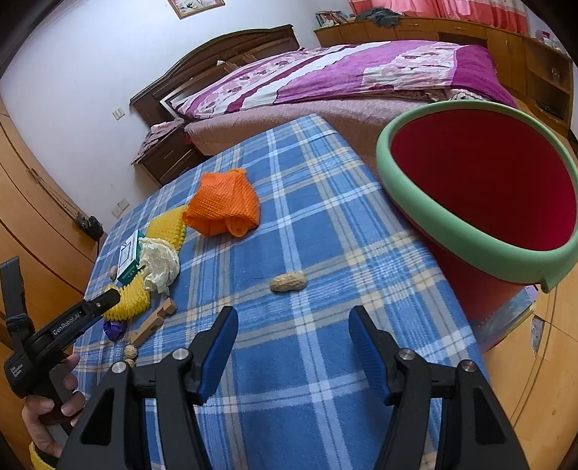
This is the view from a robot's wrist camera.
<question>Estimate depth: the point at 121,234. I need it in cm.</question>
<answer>41.2 centimeters.</answer>
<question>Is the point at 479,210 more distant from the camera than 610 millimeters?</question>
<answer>Nope.</answer>
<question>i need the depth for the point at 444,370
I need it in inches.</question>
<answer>2.4 inches.</answer>
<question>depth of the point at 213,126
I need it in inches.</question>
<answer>47.7 inches.</answer>
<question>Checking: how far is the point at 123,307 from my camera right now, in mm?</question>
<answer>207 millimeters.</answer>
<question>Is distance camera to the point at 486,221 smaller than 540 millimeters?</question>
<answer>Yep.</answer>
